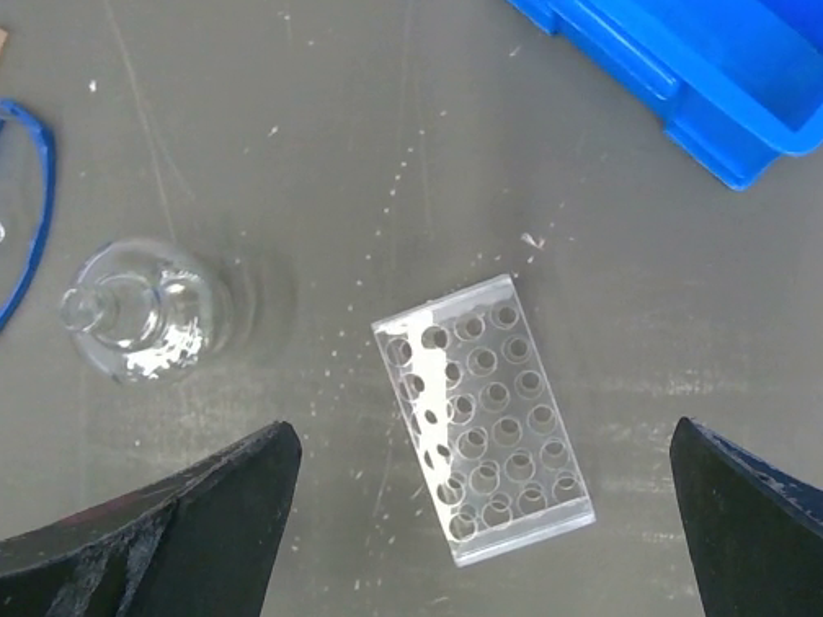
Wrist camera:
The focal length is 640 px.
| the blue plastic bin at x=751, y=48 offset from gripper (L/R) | right by 14.1 centimetres |
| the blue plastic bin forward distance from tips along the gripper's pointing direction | 26.3 centimetres |
